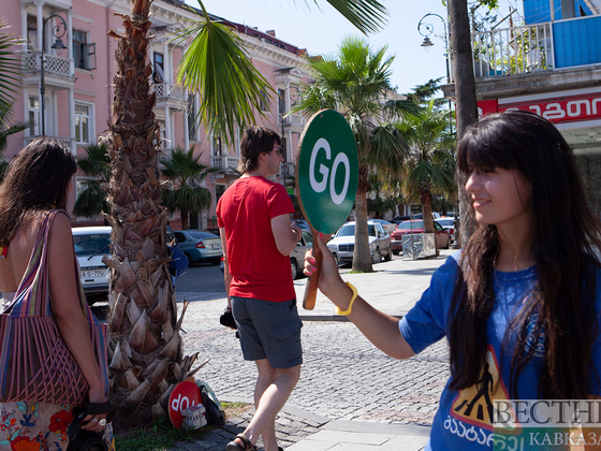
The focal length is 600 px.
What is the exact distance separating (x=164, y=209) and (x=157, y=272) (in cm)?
45

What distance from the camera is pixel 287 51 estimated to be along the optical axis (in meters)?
42.5

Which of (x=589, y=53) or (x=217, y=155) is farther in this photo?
(x=217, y=155)

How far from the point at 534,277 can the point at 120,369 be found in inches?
124

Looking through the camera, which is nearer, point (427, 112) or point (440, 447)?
point (440, 447)

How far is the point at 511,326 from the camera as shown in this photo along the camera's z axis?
4.74 feet

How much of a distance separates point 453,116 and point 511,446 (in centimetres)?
2678

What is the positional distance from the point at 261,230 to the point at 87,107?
2899 centimetres

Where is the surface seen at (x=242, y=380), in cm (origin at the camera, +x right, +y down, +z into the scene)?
(-56, 148, 570)

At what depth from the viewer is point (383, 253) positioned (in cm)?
2315

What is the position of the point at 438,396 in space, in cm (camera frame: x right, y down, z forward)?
(112, 139, 484)

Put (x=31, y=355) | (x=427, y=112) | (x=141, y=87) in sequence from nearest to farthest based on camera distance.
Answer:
(x=31, y=355) → (x=141, y=87) → (x=427, y=112)

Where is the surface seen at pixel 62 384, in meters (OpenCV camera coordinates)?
(-0.83, 0.56, 2.10)

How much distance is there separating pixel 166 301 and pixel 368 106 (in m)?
13.7

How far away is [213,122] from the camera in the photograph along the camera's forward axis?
5.15 m

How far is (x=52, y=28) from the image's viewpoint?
2727 cm

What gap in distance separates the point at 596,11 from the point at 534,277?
1486 cm

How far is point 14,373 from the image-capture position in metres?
2.04

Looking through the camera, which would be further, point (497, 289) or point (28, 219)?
point (28, 219)

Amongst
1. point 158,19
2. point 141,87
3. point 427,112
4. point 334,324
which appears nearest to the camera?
point 141,87

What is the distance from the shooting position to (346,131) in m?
1.97

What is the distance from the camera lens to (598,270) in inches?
57.4

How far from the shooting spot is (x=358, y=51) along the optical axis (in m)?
16.4
